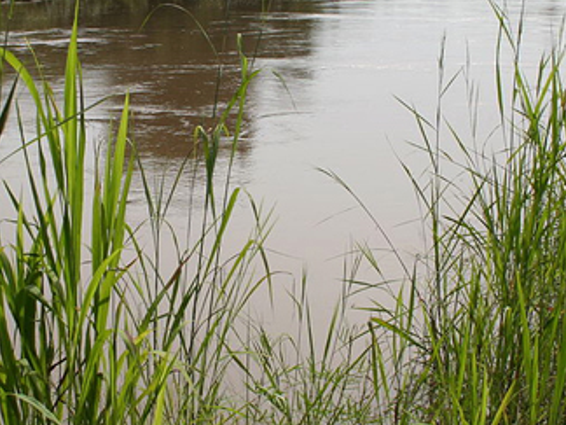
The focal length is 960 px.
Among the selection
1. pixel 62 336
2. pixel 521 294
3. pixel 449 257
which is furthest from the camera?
pixel 449 257

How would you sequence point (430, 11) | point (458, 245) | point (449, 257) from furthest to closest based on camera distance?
point (430, 11), point (458, 245), point (449, 257)

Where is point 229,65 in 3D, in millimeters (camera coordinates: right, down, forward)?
(-534, -1467, 9535)

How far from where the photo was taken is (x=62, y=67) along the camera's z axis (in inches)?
367

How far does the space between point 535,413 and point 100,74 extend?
26.0 ft

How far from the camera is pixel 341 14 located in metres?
15.9

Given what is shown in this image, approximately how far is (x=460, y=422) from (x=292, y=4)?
1689 centimetres

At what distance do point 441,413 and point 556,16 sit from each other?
44.0 ft

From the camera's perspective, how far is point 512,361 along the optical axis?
1.94 m

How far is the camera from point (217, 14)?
15016 mm

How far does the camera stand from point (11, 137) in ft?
20.1

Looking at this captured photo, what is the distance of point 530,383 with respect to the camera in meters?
1.64

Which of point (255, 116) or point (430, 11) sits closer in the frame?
point (255, 116)

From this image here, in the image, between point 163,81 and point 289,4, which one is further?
point 289,4

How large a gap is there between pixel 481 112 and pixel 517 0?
384 inches

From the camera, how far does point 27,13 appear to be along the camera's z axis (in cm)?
1490

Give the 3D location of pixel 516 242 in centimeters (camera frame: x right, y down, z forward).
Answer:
(50, 6, 210)

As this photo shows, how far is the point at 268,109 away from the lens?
7.74 metres

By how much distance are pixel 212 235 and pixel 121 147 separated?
2.82 metres

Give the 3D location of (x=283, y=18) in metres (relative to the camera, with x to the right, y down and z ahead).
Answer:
(0.01, -3.07, 15.11)

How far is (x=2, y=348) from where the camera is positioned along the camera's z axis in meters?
1.35

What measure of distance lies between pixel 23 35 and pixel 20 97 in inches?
173

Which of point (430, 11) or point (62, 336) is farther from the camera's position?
point (430, 11)
